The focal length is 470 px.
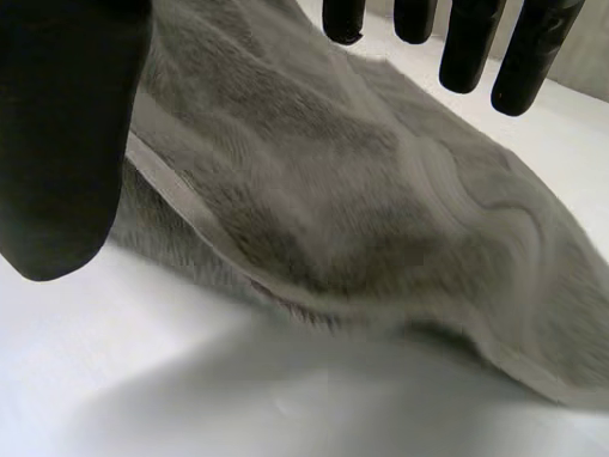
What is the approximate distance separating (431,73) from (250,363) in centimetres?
48.9

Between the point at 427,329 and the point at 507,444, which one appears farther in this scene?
the point at 427,329

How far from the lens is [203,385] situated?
14.6cm

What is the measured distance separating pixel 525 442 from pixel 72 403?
0.448 ft

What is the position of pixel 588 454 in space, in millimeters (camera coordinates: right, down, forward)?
(90, 72, 149)

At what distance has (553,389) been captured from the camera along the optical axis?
0.550ft

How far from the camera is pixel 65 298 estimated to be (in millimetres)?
165

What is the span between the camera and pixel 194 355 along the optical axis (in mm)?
154

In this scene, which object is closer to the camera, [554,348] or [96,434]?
[96,434]

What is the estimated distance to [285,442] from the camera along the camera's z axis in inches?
5.34

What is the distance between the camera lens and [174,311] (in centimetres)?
16.7

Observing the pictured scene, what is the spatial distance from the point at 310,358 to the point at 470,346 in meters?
0.063

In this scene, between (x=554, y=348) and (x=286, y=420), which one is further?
(x=554, y=348)

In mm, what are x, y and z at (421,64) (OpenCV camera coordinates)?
(149, -209, 584)

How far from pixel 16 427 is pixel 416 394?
0.382 ft

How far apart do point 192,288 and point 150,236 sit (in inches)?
1.14

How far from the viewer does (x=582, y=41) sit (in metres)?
0.583

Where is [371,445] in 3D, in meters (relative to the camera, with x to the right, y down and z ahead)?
(0.020, 0.063, 0.139)

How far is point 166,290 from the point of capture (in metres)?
0.174

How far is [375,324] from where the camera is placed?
0.177 meters

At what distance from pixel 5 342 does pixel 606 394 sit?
0.205 m
